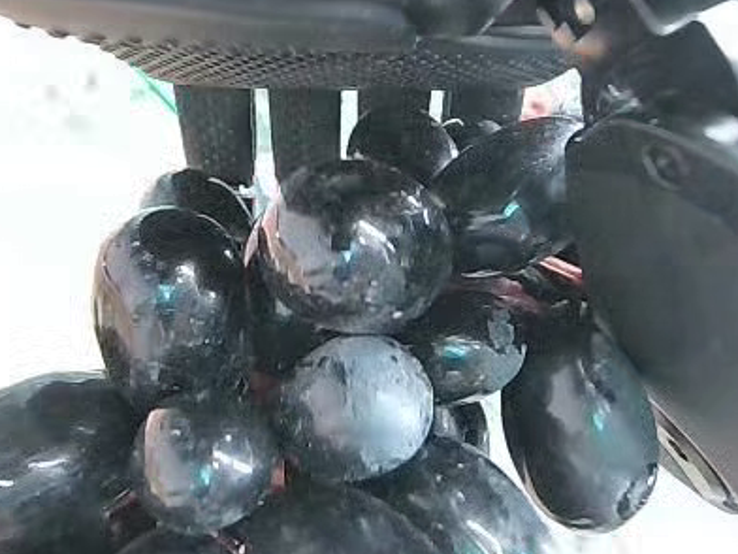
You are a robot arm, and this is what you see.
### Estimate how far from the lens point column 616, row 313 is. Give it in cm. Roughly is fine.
Somewhere near 7 centimetres.

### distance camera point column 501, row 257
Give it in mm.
That's 78 millimetres.

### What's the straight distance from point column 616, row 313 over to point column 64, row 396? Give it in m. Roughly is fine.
0.07 metres

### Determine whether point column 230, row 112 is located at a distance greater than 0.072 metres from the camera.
yes

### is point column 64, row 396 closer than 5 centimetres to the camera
no

